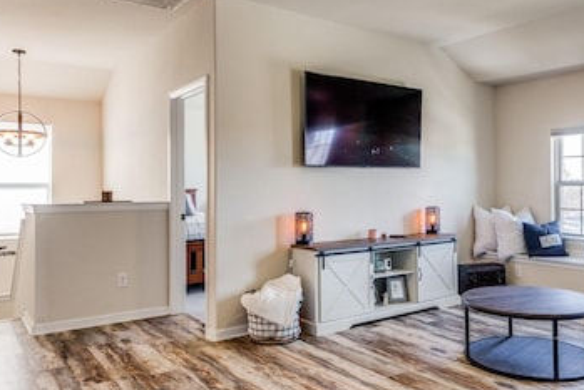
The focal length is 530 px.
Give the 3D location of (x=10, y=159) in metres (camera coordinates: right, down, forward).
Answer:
(-3.53, -0.46, 7.32)

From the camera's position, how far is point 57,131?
24.4 feet

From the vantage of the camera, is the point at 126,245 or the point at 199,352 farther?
the point at 126,245

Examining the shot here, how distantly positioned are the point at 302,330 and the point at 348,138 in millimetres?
1732

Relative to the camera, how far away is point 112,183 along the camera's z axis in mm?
7204

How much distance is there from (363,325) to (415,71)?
8.59ft

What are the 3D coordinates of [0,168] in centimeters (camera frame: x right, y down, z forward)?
(-362, -35, 727)

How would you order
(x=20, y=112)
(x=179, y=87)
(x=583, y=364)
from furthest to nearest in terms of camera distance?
(x=20, y=112) → (x=179, y=87) → (x=583, y=364)

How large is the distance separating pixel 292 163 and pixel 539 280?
9.12 feet

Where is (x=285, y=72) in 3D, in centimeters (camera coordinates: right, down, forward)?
(-4, -105, 458)

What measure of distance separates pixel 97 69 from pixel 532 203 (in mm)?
5439

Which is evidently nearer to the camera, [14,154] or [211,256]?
[211,256]

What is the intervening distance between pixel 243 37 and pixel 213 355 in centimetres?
247

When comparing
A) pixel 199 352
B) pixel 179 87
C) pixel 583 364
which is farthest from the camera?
pixel 179 87

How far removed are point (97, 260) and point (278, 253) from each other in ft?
5.28

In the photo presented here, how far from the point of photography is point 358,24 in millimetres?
4855

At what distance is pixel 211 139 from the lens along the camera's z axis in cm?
429

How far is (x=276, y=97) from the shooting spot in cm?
454

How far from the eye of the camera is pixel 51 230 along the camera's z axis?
4749 millimetres

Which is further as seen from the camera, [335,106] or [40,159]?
[40,159]

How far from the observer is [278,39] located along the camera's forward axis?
14.9 ft

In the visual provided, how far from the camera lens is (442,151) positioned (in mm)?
5542

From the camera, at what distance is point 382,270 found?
4.81 meters
